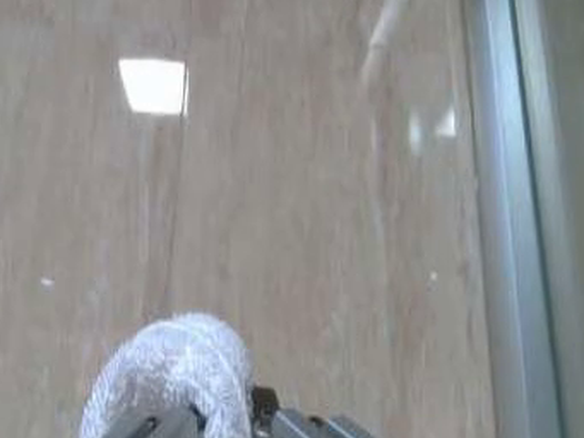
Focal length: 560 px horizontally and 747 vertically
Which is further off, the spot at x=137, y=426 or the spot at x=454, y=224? The spot at x=454, y=224
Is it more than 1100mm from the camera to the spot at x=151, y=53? No
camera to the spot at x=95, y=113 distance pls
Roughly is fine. 466mm
